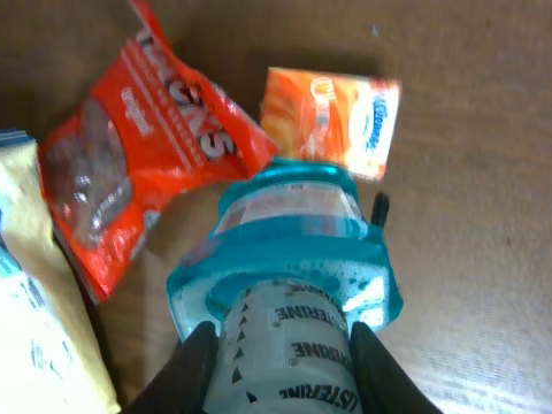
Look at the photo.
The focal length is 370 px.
Operator: Looking at this photo, what's the depth of the spot at pixel (545, 146)?
Robot: About 8.7 in from the camera.
Operator: Tell me which of the spot at pixel (293, 357) and the spot at pixel (461, 239) sits nearer to the lens.
Robot: The spot at pixel (293, 357) is the nearer one.
Operator: I need to know if the spot at pixel (212, 189) is closer than 16 in to the camera.
Robot: Yes.
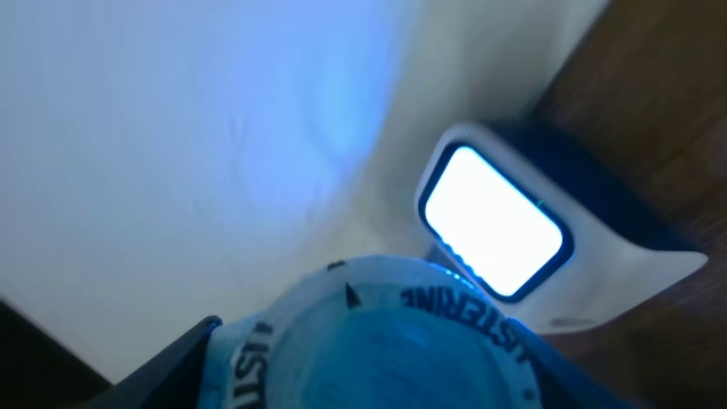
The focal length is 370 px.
Operator: Looking at this photo, what's the depth of the spot at pixel (258, 227)?
Robot: About 12.1 in from the camera.
Operator: Tell me which of the spot at pixel (629, 42) and the spot at pixel (494, 78) sits nearer to the lens.
Robot: The spot at pixel (629, 42) is the nearer one.
Operator: I need to know if the spot at pixel (621, 337) is closer than 17 in to the camera.
Robot: Yes.
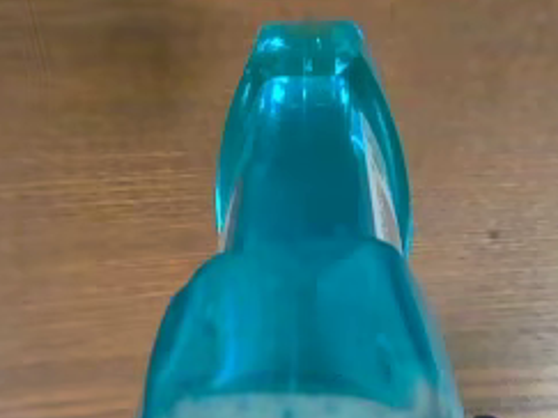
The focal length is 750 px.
Operator: Looking at this photo, what's the depth of the spot at pixel (513, 315)?
Robot: About 10.5 in from the camera.
Operator: Tell me which of the spot at pixel (322, 416) and the spot at pixel (471, 352) sits nearer to the lens.
Robot: The spot at pixel (322, 416) is the nearer one.
Operator: I need to know if the spot at pixel (12, 35) is closer than 3.9 in to the camera.
Robot: No.
